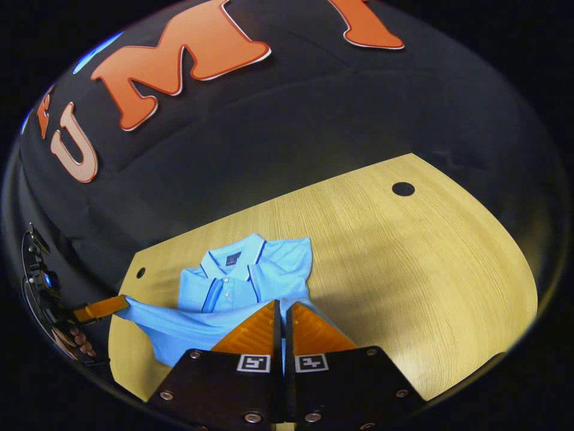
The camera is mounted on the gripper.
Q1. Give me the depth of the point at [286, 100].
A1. about 31.4 cm

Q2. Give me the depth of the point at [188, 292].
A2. about 34.9 cm

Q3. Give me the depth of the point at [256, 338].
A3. about 8.7 cm

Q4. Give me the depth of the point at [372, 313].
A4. about 21.2 cm

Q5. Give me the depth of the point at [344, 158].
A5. about 44.7 cm

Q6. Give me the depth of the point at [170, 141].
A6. about 33.9 cm

